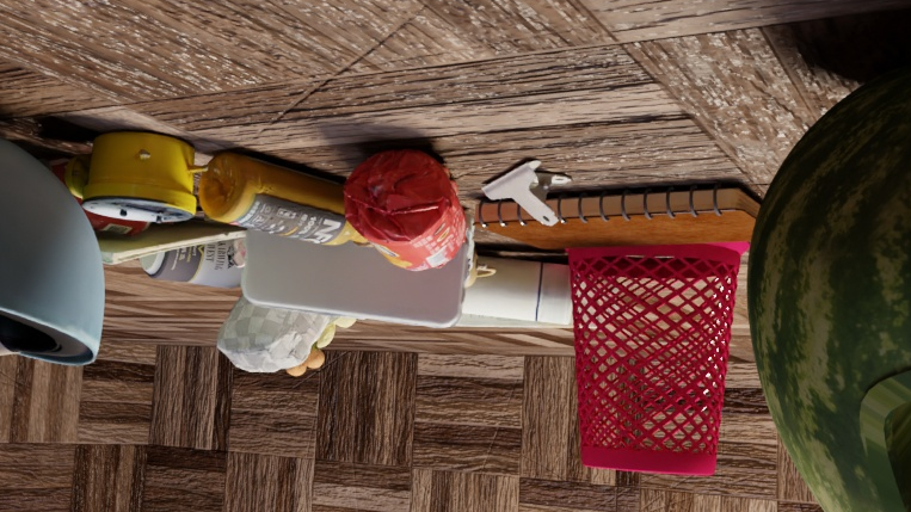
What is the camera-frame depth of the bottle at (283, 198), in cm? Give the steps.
Edge pixels: (197, 199), (365, 239)
Real size across the view ≈ 13.9 cm
Size in pixels = √((365 - 197)² + (239 - 199)²) = 173 px
Focal length ≈ 1100 px
Distance = focal length × real size / size in pixels = 1100 × 13.9 / 173 = 88.4 cm
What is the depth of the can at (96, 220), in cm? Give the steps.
Edge pixels: (59, 158), (131, 235)
Real size across the view ≈ 8.6 cm
Size in pixels = √((131 - 59)² + (235 - 158)²) = 105 px
Distance = focal length × real size / size in pixels = 1100 × 8.6 / 105 = 90.1 cm
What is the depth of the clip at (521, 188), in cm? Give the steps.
Edge pixels: (481, 187), (558, 222)
Real size across the view ≈ 6.5 cm
Size in pixels = √((558 - 481)² + (222 - 187)²) = 85 px
Distance = focal length × real size / size in pixels = 1100 × 6.5 / 85 = 84.1 cm
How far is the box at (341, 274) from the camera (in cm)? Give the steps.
Edge pixels: (242, 270), (464, 292)
Real size across the view ≈ 20.2 cm
Size in pixels = √((464 - 242)² + (292 - 270)²) = 223 px
Distance = focal length × real size / size in pixels = 1100 × 20.2 / 223 = 99.6 cm
